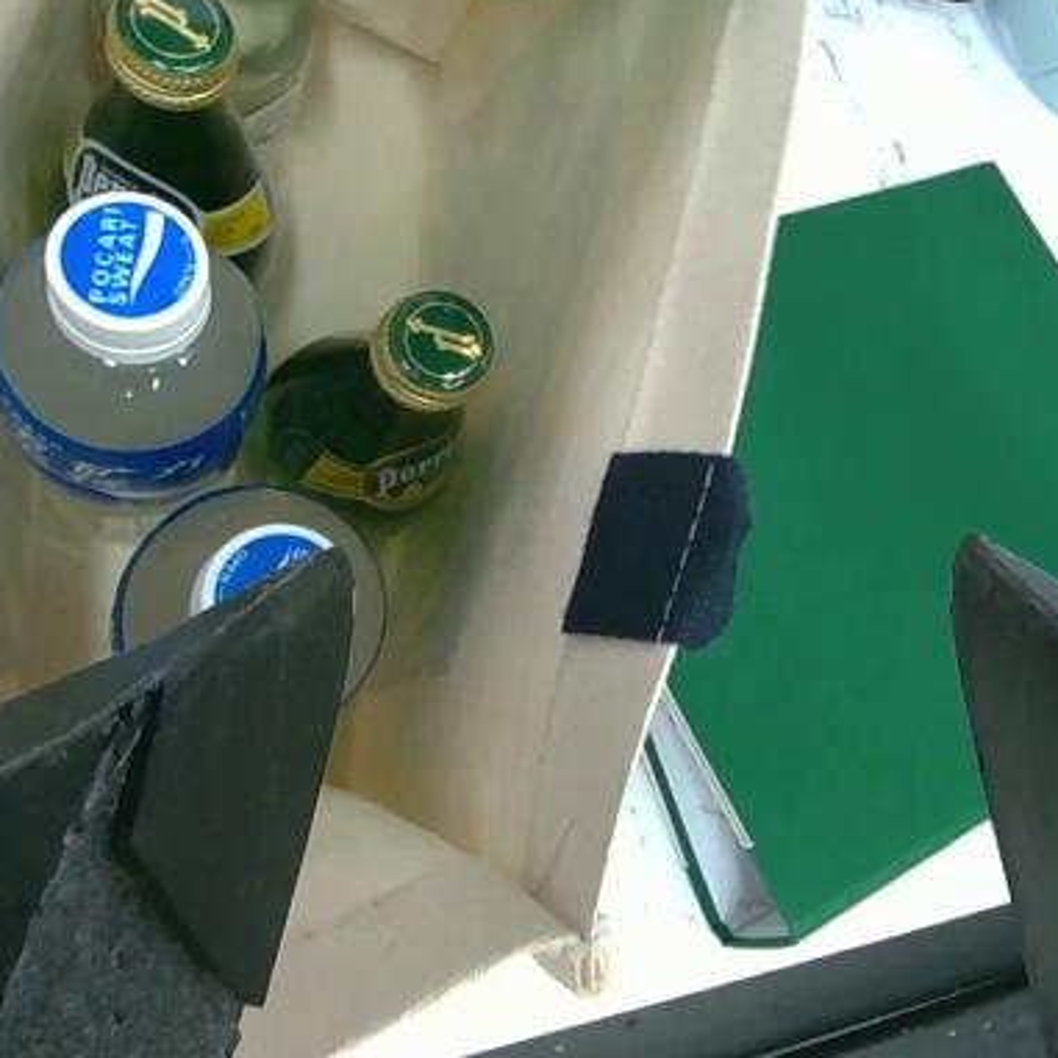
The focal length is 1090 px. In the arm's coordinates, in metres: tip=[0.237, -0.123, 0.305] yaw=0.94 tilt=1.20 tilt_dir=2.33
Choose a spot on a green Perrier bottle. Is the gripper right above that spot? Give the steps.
Green Perrier bottle: pixel (362, 415)
Where the gripper would land: (326, 687)
Error right in the picture ≈ -0.016 m (as if seen from straight overhead; perspective puts the point's pixel right of the landing spot)
Error up in the picture ≈ 0.064 m
Picture right, in the arm's axes = (cos(yaw), sin(yaw)) = (cos(0.94), sin(0.94)) = (0.590, 0.808)
Picture up, in the arm's axes = (-sin(yaw), cos(yaw)) = (-0.808, 0.590)
Move = error right * picture right + error up * picture up = -0.016 * (0.590, 0.808) + 0.064 * (-0.808, 0.590) = (-0.061, 0.025) m
New position = tip + move = (0.237, -0.123) + (-0.061, 0.025) = (0.176, -0.098) m
Length of the move = sqrt((-0.061)^2 + 0.025^2) = 0.066 m
Lined up (within 0.02 m)? 0.066 >= 0.02, so no
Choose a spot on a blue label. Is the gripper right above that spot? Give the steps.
Blue label: pixel (129, 256)
Where the gripper would land: (326, 687)
Error right in the picture ≈ -0.074 m
Error up in the picture ≈ 0.070 m
Picture right, in the arm's axes = (cos(yaw), sin(yaw)) = (cos(0.94), sin(0.94)) = (0.590, 0.808)
Picture up, in the arm's axes = (-sin(yaw), cos(yaw)) = (-0.808, 0.590)
Move = error right * picture right + error up * picture up = -0.074 * (0.590, 0.808) + 0.070 * (-0.808, 0.590) = (-0.100, -0.018) m
New position = tip + move = (0.237, -0.123) + (-0.100, -0.018) = (0.137, -0.141) m
Length of the move = sqrt((-0.100)^2 + (-0.018)^2) = 0.102 m
Lined up (within 0.02 m)? 0.102 >= 0.02, so no
